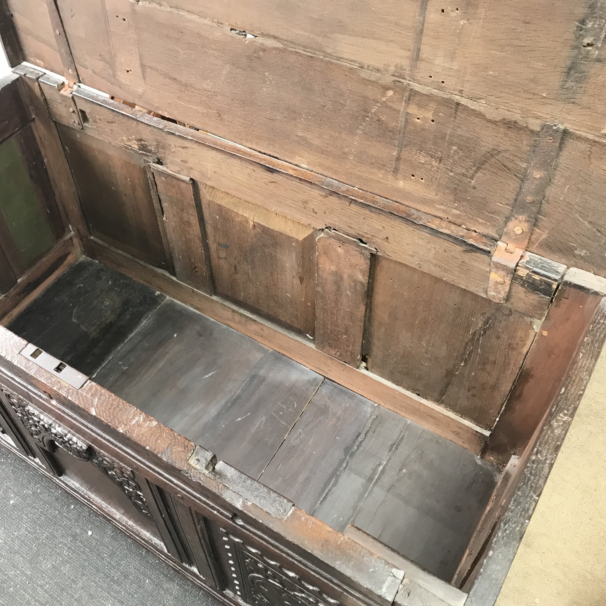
Q: How much distance separates the camera from the wooden plank seen at 296,191? [feet]
A: around 5.7 ft
Q: The wooden batten seen at 341,298 or the green painted panel seen at 17,201, which one's closer?
A: the wooden batten
Q: I'm curious how wide the wooden batten seen at 341,298 is. [feet]
A: around 0.4 ft
Q: distance the wooden plank seen at 296,191 and the wooden batten seen at 341,298
[feet]
A: around 0.9 ft
